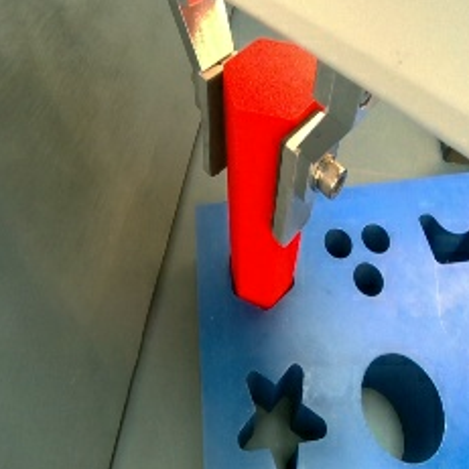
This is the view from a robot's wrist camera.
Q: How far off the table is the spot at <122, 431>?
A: ~0 millimetres.
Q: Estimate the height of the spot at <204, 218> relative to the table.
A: ~49 millimetres.
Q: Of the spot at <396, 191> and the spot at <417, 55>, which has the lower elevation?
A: The spot at <396, 191>.
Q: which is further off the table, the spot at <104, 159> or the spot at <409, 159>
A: The spot at <104, 159>.
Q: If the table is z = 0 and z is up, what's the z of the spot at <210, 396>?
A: ~49 millimetres.
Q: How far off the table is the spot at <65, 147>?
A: ~79 millimetres.
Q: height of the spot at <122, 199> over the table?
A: ~42 millimetres.
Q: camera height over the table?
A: ~230 millimetres.
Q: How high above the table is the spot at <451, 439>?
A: ~50 millimetres.
